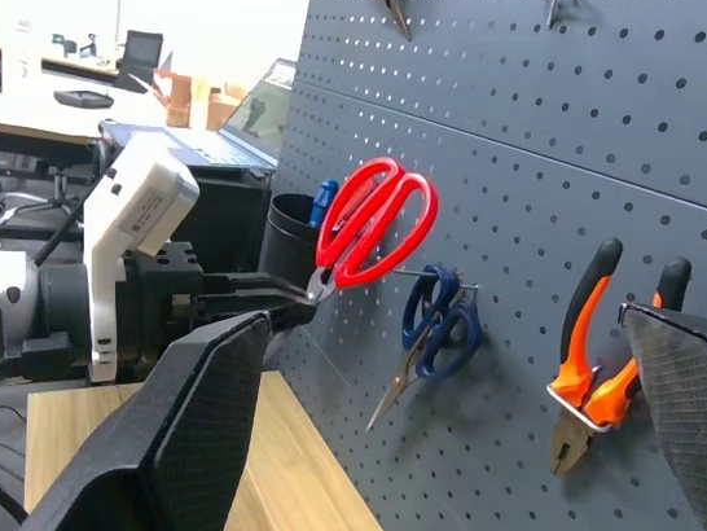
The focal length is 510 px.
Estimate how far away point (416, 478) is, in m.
0.459
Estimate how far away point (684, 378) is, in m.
0.084
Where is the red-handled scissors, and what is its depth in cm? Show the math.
Pixel: (363, 210)
Endpoints: (340, 286), (406, 171)
Size in pixels = √((406 - 340)² + (286 - 171)²) = 133 px
True size ≈ 7.5 cm
Distance = focal length × true size / size in pixels = 510 × 7.5 / 133 = 28.8 cm
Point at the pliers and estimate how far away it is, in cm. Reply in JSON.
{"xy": [593, 412], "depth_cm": 27.9}
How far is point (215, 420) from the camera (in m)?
0.077
